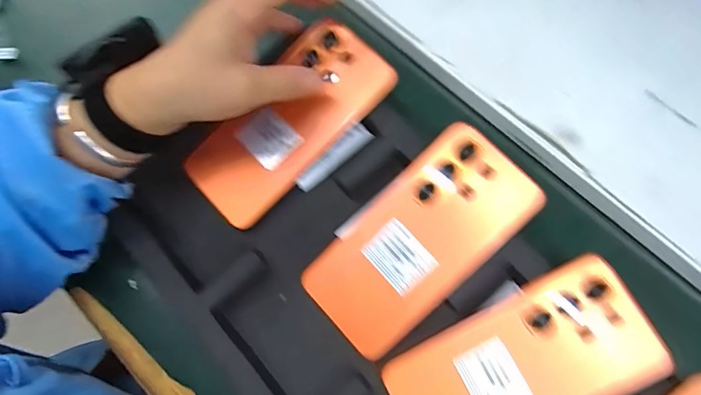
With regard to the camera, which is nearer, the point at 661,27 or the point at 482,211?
the point at 482,211

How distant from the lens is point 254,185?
0.316 metres

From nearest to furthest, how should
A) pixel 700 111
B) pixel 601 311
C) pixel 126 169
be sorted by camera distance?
pixel 601 311 → pixel 126 169 → pixel 700 111

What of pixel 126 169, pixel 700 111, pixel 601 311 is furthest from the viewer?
pixel 700 111

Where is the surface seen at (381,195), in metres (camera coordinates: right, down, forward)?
(0.024, -0.002, 0.309)

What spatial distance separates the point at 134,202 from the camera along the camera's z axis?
0.311m

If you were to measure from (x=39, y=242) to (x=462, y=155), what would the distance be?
299 millimetres

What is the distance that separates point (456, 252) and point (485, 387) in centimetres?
9.0

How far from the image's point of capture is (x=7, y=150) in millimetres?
253

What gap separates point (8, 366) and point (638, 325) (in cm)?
37.4

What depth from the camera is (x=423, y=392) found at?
27.8cm

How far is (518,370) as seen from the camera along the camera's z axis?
271 millimetres

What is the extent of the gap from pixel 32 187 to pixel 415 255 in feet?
0.816

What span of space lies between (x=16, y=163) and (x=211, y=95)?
12.6 cm

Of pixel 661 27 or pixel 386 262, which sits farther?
pixel 661 27

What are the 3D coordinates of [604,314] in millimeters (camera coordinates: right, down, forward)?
(164, 76, 266)

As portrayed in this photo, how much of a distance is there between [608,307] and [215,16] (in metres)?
0.309

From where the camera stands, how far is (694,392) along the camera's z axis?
254 millimetres

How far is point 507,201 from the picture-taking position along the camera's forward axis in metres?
0.284

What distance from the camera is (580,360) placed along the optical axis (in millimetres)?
265

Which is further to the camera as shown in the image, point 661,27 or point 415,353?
point 661,27

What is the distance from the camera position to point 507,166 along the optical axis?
0.288 metres

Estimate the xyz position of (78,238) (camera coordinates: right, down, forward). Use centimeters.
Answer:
(-19.1, 2.9, 28.9)
